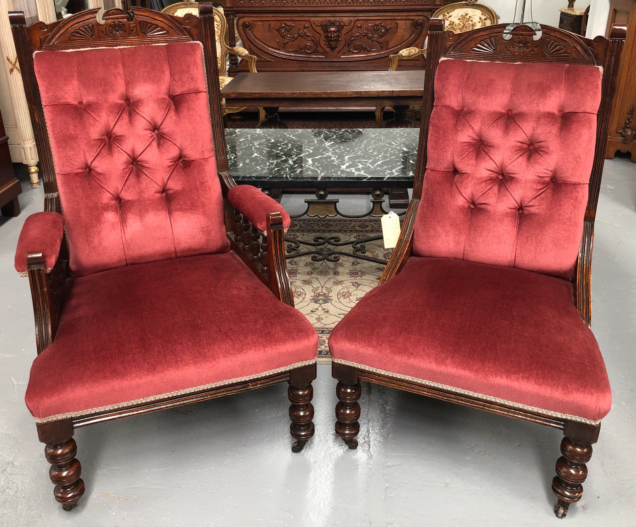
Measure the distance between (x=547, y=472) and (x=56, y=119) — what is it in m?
1.78

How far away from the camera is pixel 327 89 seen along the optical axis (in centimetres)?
335

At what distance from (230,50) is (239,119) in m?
0.89

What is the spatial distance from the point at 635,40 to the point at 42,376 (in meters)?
4.16

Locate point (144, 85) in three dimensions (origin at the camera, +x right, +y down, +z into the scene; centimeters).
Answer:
(-54, -56, 186)

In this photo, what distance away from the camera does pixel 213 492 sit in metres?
1.63

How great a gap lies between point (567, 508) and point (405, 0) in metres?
4.98

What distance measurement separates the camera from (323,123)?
5434 millimetres

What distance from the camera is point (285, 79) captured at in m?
3.70

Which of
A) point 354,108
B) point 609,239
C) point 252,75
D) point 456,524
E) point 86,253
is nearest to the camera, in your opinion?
point 456,524

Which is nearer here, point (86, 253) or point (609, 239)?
point (86, 253)

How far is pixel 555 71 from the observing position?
5.82 feet

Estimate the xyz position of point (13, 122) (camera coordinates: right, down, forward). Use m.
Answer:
(-1.92, -0.89, 3.75)

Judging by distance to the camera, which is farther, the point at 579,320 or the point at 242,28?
the point at 242,28

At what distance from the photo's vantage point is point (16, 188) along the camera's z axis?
3375 mm

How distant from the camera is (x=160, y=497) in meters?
1.62

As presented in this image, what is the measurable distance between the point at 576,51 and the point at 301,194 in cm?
200

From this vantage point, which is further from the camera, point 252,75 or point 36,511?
point 252,75

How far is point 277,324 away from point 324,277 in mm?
1161

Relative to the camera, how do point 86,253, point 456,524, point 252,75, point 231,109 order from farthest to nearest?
point 231,109 → point 252,75 → point 86,253 → point 456,524

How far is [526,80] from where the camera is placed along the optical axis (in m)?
1.80

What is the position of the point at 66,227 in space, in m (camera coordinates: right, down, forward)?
(-0.78, -0.11, 1.85)

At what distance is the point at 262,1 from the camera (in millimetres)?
5504
